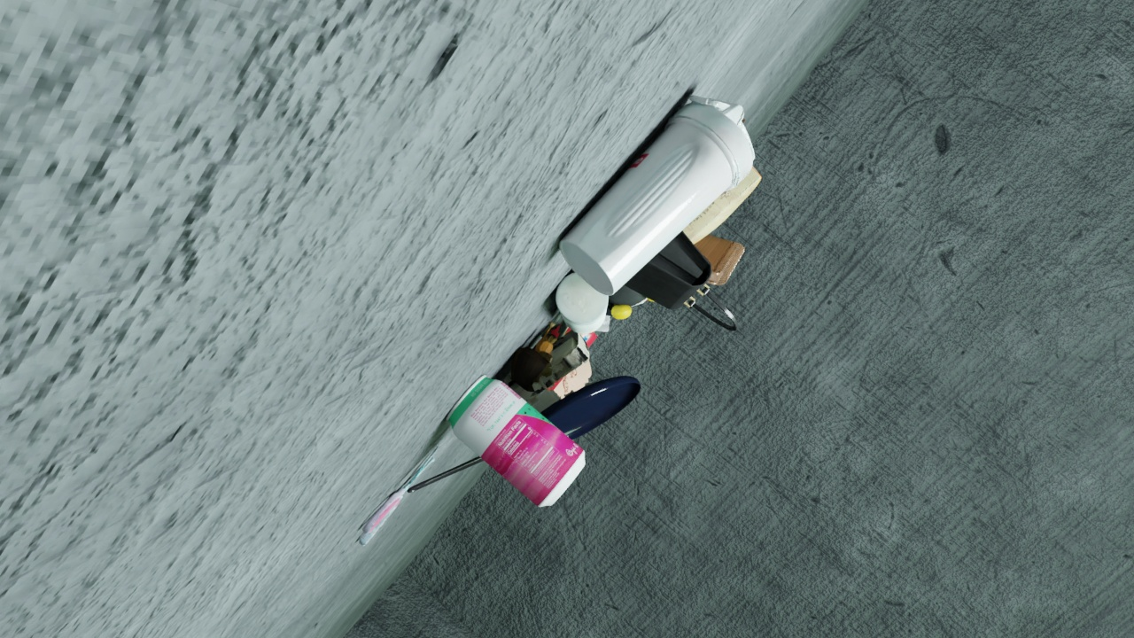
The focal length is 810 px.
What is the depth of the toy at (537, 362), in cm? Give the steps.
Opposite edges: (548, 325), (529, 392)
Real size parallel to the image plane ≈ 9.7 cm
Size in pixels = √((548 - 529)² + (392 - 325)²) = 70 px
Distance = focal length · real size / size in pixels = 810 · 9.7 / 70 = 112.2 cm
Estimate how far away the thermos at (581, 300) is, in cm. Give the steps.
Opposite edges: (578, 274), (578, 334)
Real size parallel to the image plane ≈ 8.1 cm
Size in pixels = 334 - 274 = 60 px
Distance = focal length · real size / size in pixels = 810 · 8.1 / 60 = 109.3 cm
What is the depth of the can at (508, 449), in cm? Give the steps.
Opposite edges: (462, 395), (570, 485)
Real size parallel to the image plane ≈ 17.3 cm
Size in pixels = √((570 - 462)² + (485 - 395)²) = 141 px
Distance = focal length · real size / size in pixels = 810 · 17.3 / 141 = 99.4 cm
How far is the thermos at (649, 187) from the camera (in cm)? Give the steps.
Opposite edges: (742, 107), (584, 280)
Real size parallel to the image plane ≈ 22.8 cm
Size in pixels = √((742 - 584)² + (280 - 107)²) = 234 px
Distance = focal length · real size / size in pixels = 810 · 22.8 / 234 = 78.9 cm
